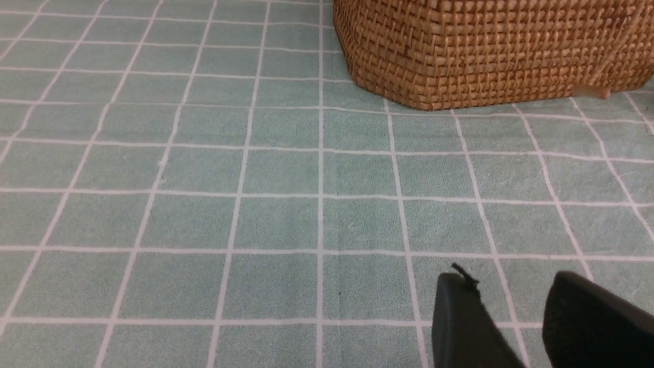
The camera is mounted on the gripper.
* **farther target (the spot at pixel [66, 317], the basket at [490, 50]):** the basket at [490, 50]
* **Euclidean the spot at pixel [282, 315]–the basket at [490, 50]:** 216 mm
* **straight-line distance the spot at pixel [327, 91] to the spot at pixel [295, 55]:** 52 mm
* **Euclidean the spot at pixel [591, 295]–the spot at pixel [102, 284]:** 208 mm
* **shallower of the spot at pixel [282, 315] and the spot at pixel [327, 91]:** the spot at pixel [282, 315]
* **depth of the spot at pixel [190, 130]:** 301 mm
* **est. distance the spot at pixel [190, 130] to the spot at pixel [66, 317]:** 135 mm
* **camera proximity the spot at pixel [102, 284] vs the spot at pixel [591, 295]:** the spot at pixel [591, 295]
